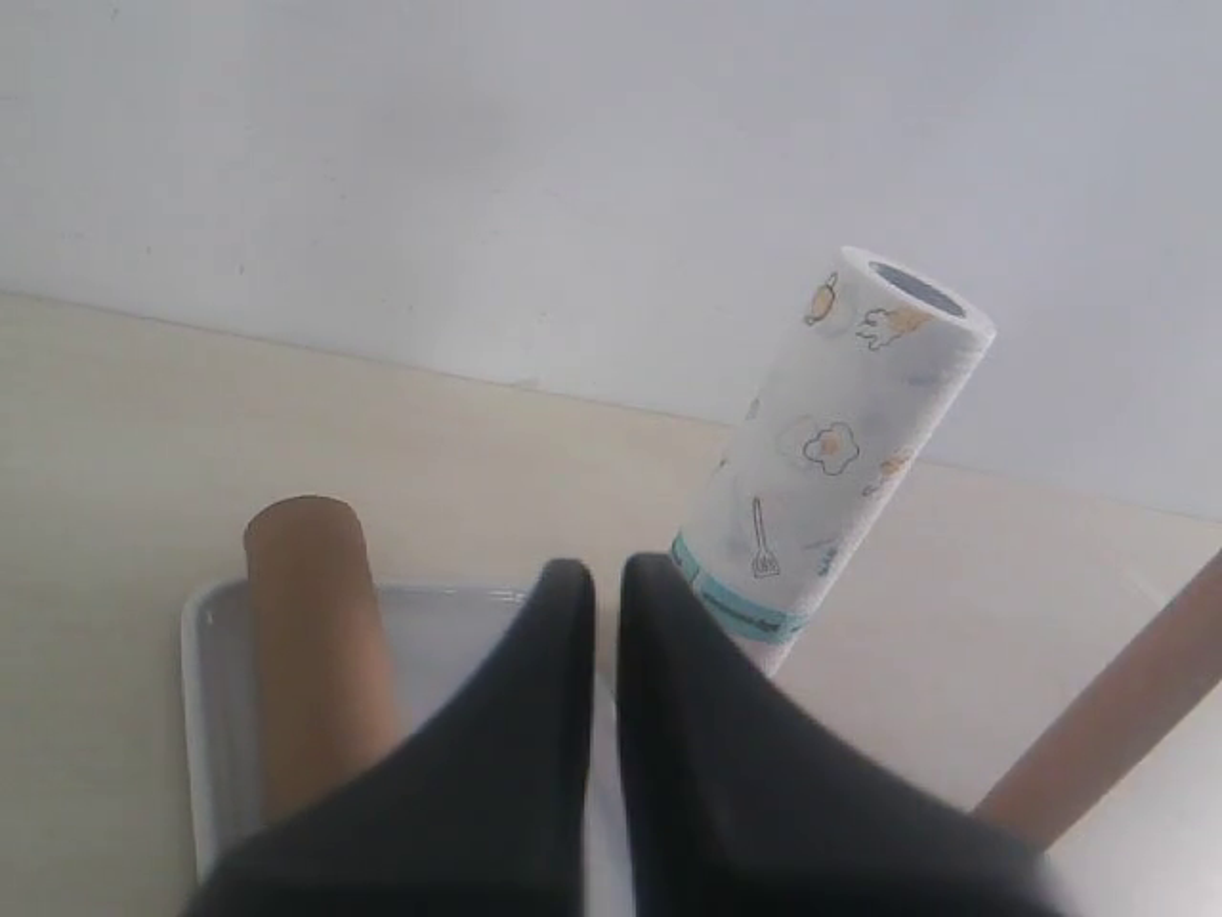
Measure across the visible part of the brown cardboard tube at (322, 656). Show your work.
Physical size ≈ 5.3 cm
Edge pixels: (257, 661), (388, 652)
Size in pixels = √((388 - 257)² + (661 - 652)²) = 131 px
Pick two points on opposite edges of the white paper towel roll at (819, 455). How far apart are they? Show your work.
Physical size ≈ 7.7 cm
Edge pixels: (749, 409), (886, 499)
Size in pixels = √((886 - 749)² + (499 - 409)²) = 164 px
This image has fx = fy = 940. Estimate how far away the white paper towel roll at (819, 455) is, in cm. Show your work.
Depth = focal length × physical size / size in pixels = 940 × 7.7 / 164 = 44.1 cm
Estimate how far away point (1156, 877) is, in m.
0.540
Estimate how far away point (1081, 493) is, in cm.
106.6
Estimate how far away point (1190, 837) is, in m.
0.588
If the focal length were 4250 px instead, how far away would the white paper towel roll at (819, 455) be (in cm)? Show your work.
Depth = focal length × physical size / size in pixels = 4250 × 7.7 / 164 = 199.5 cm
